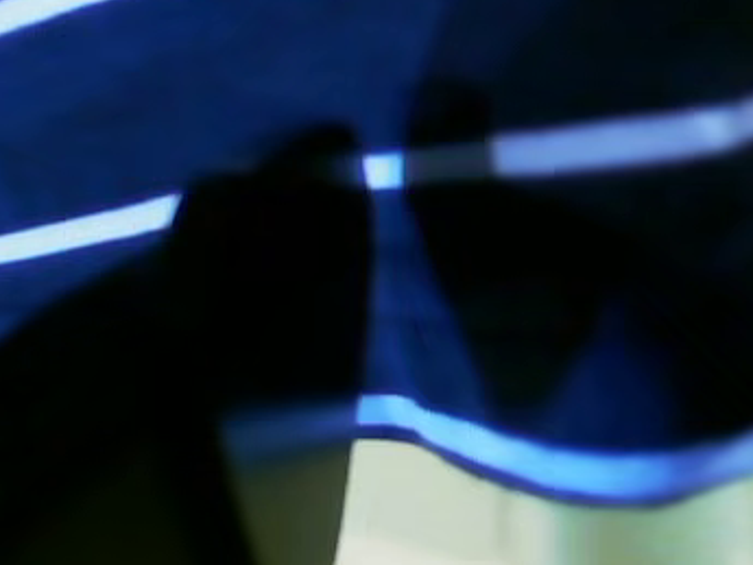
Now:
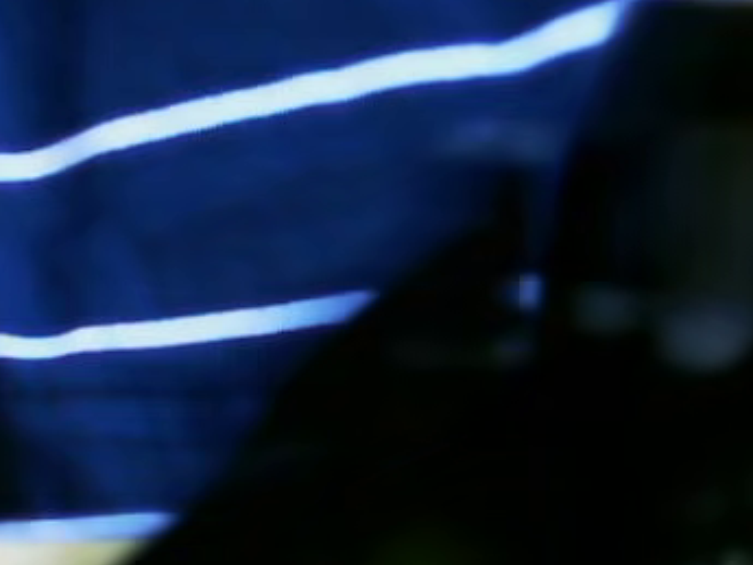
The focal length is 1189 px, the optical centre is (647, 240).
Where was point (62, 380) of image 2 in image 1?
out of view
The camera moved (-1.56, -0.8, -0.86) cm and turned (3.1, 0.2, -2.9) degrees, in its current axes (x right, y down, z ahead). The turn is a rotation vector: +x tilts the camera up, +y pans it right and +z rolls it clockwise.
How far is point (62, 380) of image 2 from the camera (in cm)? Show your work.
Match in image 1: out of view, so can't triangulate
Estimated depth ≈ 16.9 cm
